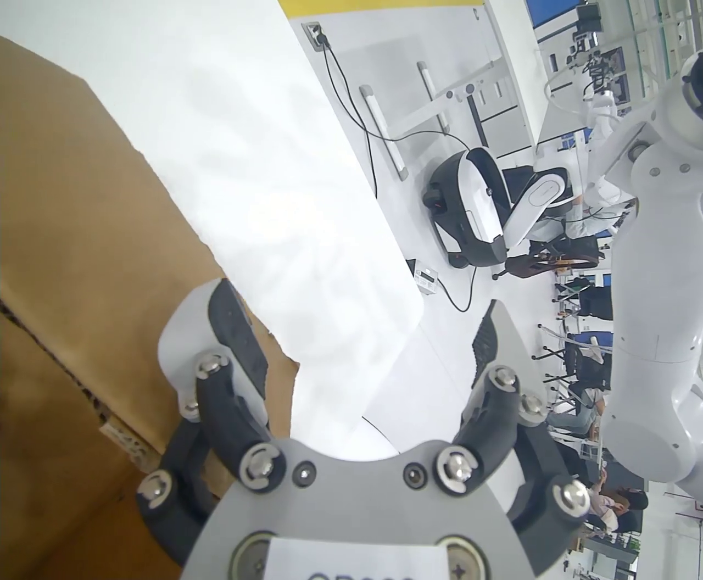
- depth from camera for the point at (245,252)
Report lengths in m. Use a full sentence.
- The depth of the point at (245,252) is 0.25 metres.
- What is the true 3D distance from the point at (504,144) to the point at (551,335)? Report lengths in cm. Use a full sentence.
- The 3D distance between the point at (504,144) and the point at (551,335) comes to 304 centimetres.
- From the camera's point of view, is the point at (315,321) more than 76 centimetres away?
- No.
